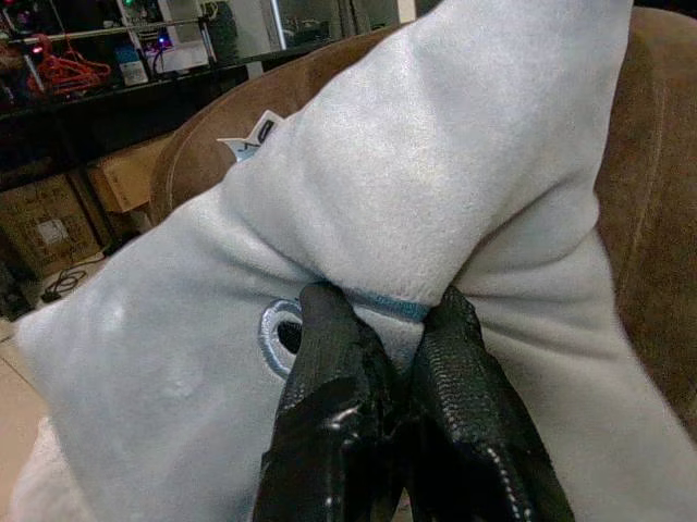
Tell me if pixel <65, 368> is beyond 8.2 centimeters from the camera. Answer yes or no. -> yes
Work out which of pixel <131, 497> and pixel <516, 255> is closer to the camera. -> pixel <516, 255>
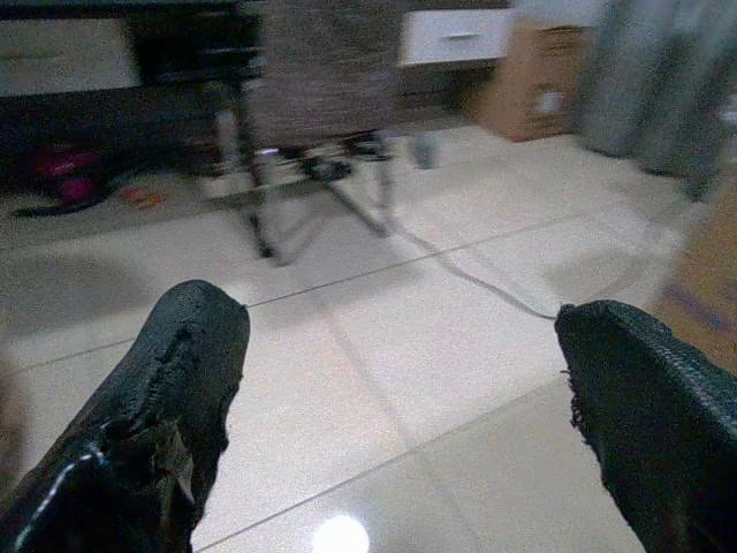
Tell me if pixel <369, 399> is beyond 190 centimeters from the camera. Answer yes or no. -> no
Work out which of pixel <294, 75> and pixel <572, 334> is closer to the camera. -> pixel <572, 334>
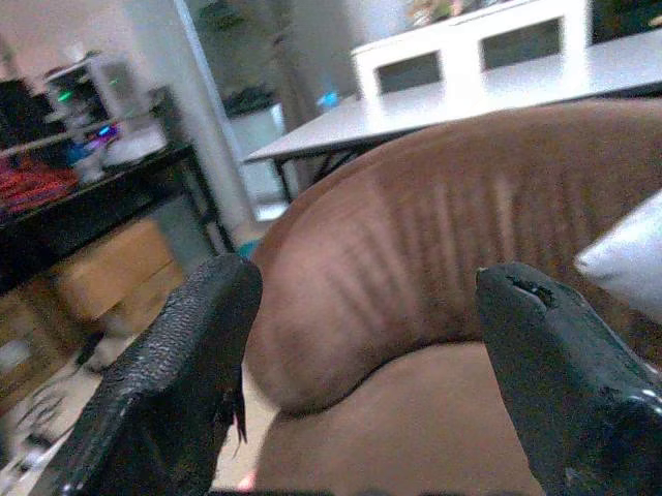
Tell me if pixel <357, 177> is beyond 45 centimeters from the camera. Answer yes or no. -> yes
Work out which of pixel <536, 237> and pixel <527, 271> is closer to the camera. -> pixel <527, 271>
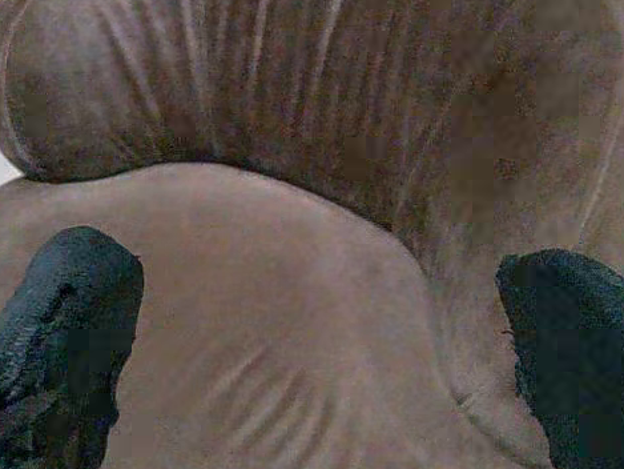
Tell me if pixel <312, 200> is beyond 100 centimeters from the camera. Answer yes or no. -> no
